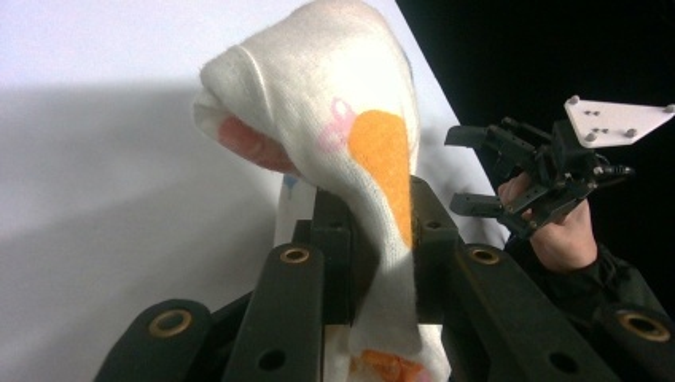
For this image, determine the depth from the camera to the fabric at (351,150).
The depth is 8.0 cm.

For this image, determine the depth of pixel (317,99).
The depth is 8.0 cm.

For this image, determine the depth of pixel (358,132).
The depth is 8.2 cm.

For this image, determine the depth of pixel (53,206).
The depth is 14.0 cm.

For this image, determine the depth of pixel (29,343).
The depth is 12.3 cm.

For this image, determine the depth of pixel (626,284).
The depth is 34.9 cm.

